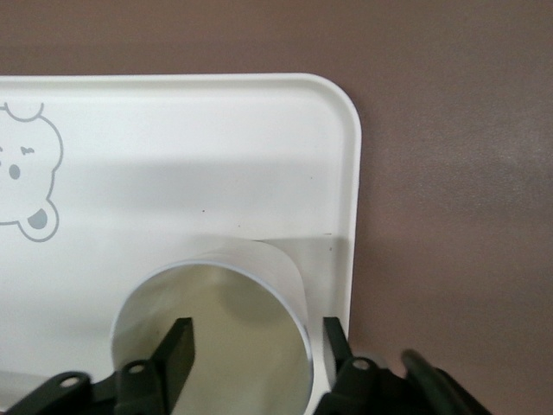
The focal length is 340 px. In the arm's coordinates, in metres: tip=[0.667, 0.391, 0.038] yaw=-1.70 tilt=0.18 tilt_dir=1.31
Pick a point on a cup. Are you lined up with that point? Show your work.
Cup: pixel (240, 291)
Where the gripper would land: (269, 306)
Offset right in the picture ≈ -0.016 m
Offset up in the picture ≈ 0.008 m
Picture right, in the arm's axes = (cos(yaw), sin(yaw)) = (cos(-1.70), sin(-1.70)) = (-0.129, -0.992)
Picture up, in the arm's axes = (-sin(yaw), cos(yaw)) = (0.992, -0.129)
Move = offset right × picture right + offset up × picture up = -0.016 × (-0.129, -0.992) + 0.008 × (0.992, -0.129) = (0.010, 0.015) m
Target = tip + move = (0.667, 0.391) + (0.010, 0.015) = (0.677, 0.406) m
Distance to move = √(0.010² + 0.015²) = 0.018 m
Lined up (within 0.02 m)? 0.018 < 0.02, so yes
